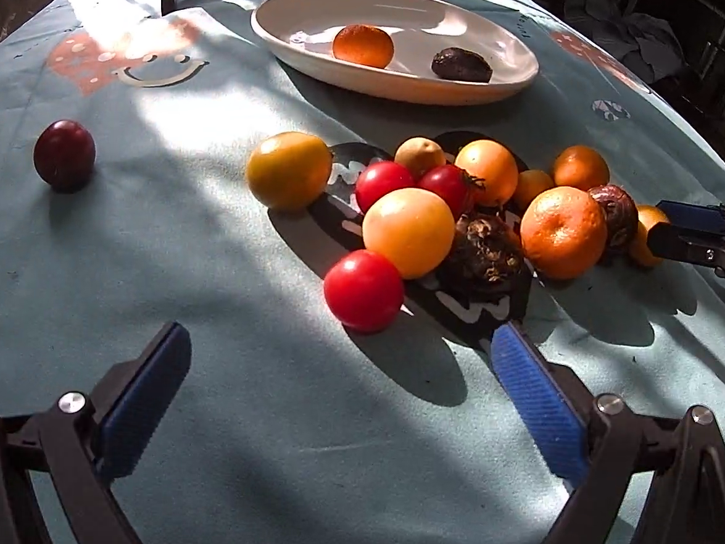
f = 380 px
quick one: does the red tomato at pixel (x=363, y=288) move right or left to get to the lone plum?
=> left
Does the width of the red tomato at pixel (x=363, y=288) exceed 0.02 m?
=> Yes
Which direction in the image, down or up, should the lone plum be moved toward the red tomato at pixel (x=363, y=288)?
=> down
